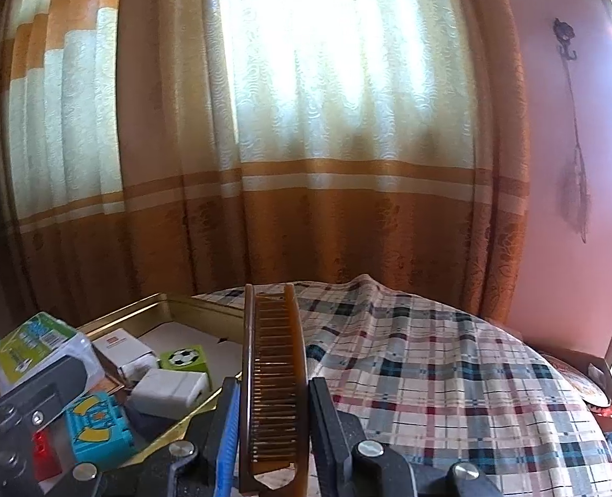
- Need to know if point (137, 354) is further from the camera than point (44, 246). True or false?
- false
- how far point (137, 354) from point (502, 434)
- 12.7 in
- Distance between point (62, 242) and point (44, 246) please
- 6.9 in
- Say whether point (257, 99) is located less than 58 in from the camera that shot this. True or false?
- true
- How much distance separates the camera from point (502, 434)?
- 7.2 in
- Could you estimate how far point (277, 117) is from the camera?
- 27.6 in
